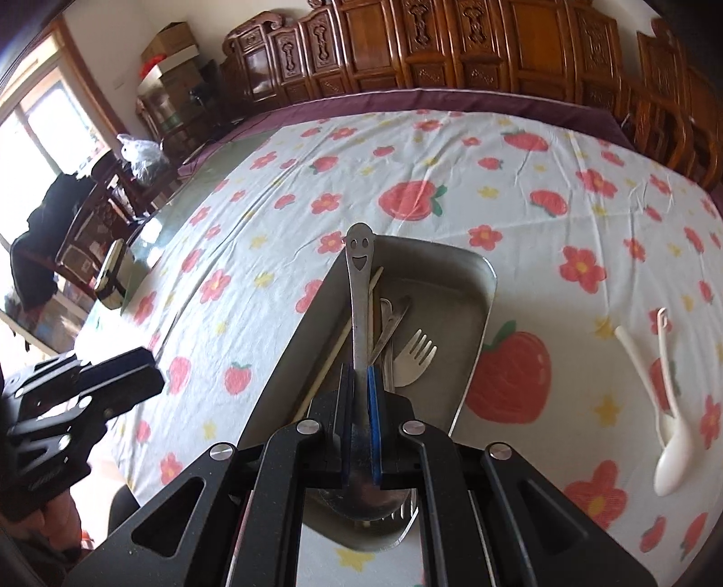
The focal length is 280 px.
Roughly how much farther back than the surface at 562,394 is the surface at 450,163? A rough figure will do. approximately 17 centimetres
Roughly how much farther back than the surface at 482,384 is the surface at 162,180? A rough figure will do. approximately 109 centimetres
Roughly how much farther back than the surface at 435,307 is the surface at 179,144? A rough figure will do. approximately 95 centimetres
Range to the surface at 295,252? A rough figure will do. approximately 32 centimetres
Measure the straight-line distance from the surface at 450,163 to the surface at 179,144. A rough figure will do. approximately 164 centimetres
